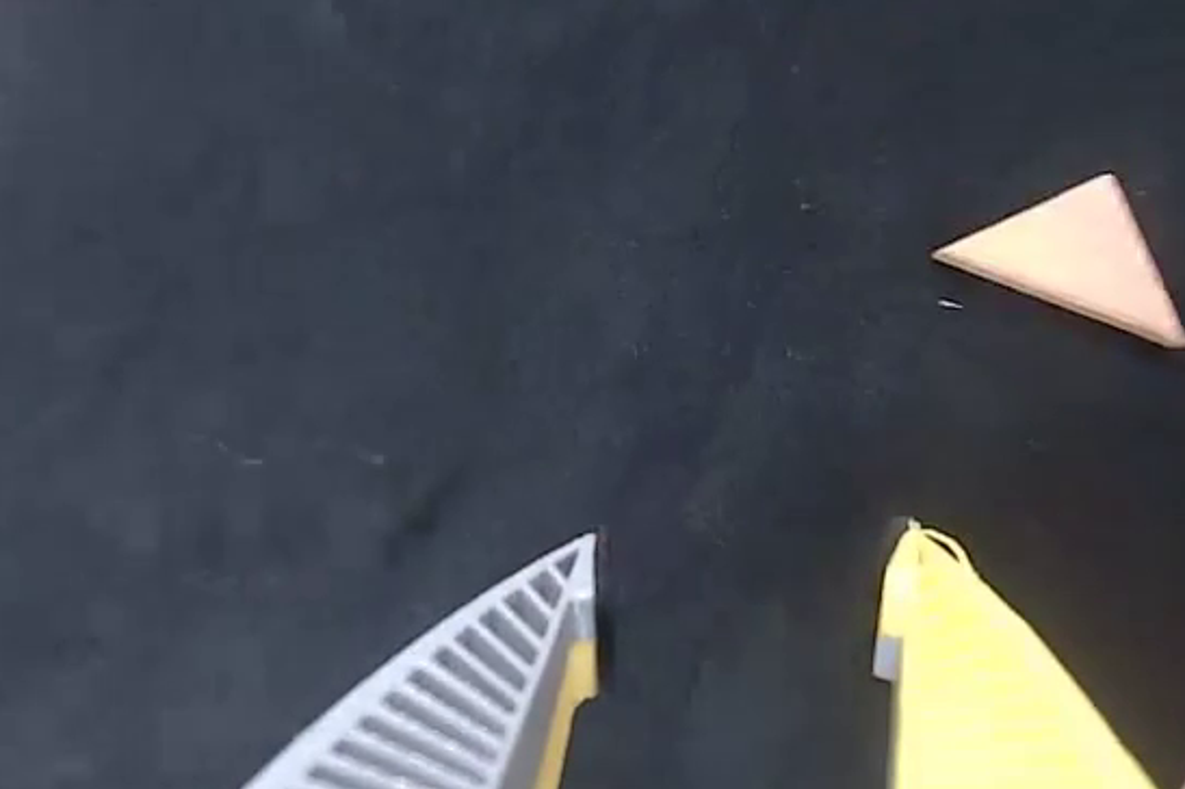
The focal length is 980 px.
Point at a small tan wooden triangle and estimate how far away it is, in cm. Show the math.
Location: (1069, 256)
Edges: (1057, 307), (1107, 175)
Apparent size = sqrt((1107 - 1057)**2 + (307 - 175)**2) = 141 px
True size ~ 2.5 cm
Distance from the camera = focal length * true size / apparent size = 980 * 2.5 / 141 = 17.4 cm
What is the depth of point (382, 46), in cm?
18.7
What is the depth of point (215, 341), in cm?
18.7
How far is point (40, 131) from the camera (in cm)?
18.8
